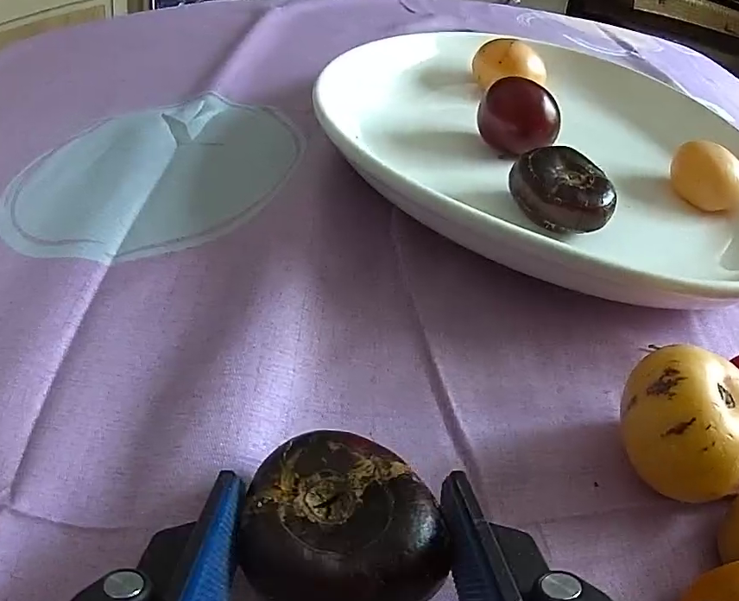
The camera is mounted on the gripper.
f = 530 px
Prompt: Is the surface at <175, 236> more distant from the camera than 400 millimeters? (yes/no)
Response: No

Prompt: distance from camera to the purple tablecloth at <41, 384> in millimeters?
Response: 148 millimeters

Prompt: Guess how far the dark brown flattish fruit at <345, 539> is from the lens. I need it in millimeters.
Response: 97 millimeters

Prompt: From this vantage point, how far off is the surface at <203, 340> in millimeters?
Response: 163 millimeters

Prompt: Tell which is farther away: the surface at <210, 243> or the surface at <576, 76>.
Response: The surface at <576, 76>

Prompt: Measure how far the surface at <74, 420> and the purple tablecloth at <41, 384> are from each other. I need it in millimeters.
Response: 22 millimeters

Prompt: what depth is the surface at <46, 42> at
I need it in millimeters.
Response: 463 millimeters

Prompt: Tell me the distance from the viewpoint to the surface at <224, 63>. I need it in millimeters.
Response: 352 millimeters

